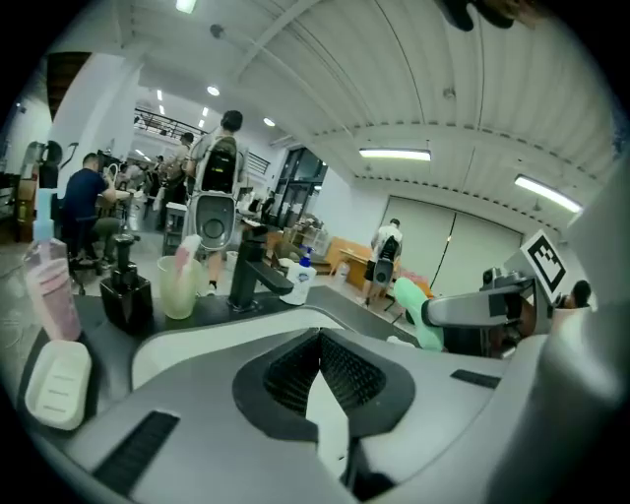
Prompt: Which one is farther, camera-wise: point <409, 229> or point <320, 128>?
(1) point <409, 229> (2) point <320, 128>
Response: 1

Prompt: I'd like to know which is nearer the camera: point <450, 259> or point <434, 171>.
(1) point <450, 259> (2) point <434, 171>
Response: 2

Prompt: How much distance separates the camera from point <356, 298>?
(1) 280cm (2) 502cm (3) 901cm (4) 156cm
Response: 1

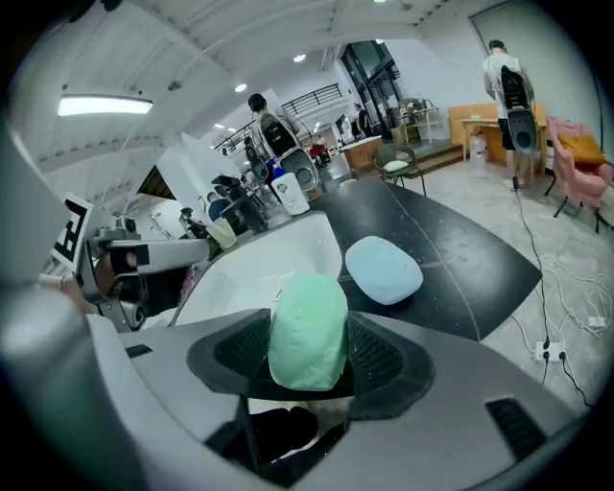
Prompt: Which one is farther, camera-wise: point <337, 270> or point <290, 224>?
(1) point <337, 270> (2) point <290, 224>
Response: 2

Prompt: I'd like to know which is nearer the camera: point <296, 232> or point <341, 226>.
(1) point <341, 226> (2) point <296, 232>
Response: 1

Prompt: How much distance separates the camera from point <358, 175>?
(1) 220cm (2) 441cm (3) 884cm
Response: 1

